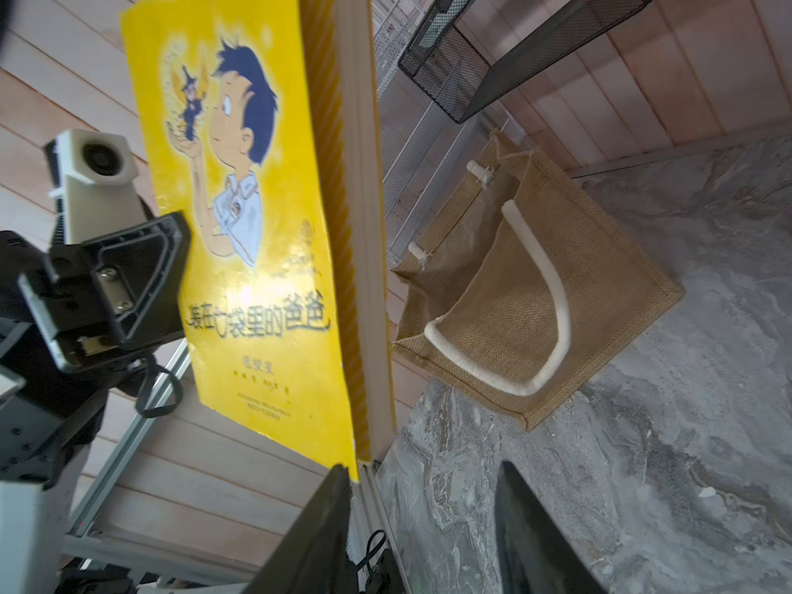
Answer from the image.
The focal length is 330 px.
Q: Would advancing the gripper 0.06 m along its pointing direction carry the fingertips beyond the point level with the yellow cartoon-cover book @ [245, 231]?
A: no
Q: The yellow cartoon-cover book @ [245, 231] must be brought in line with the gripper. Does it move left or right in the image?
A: right
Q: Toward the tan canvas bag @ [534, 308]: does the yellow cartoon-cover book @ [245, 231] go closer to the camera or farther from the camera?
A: farther
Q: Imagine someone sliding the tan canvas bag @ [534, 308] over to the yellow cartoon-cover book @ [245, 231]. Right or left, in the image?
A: left
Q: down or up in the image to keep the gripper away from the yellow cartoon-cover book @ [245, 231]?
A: down
